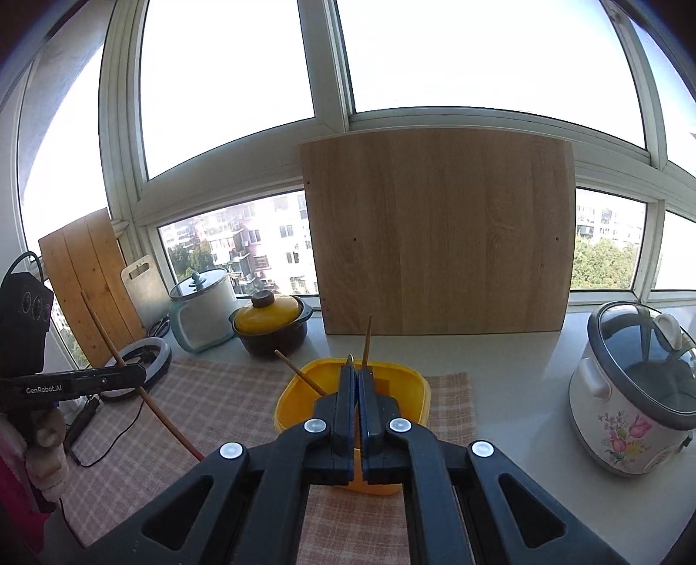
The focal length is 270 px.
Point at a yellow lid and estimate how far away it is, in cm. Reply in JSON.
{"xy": [269, 312], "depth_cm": 52.6}
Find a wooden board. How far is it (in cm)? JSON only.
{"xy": [440, 230], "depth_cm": 46.2}
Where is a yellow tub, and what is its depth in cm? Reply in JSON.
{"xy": [397, 381], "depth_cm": 28.9}
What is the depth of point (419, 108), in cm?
43.8
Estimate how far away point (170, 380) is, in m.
0.502
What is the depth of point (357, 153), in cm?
44.0
